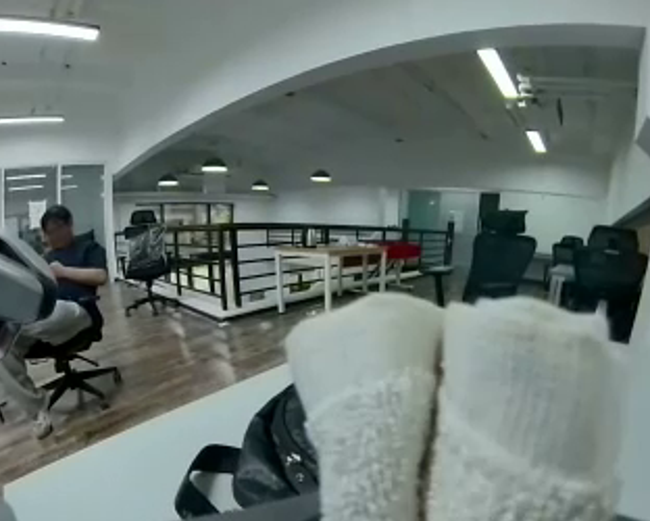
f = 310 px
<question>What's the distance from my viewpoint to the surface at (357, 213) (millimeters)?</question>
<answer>5556 millimeters</answer>
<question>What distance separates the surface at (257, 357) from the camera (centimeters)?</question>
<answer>246.8 centimeters</answer>
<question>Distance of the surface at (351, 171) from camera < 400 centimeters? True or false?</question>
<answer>False</answer>
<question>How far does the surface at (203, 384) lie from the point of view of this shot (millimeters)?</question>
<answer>2062 millimeters</answer>
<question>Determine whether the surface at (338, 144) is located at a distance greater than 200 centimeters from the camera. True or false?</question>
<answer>True</answer>
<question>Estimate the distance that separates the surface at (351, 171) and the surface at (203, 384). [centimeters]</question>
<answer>442.4 centimeters</answer>
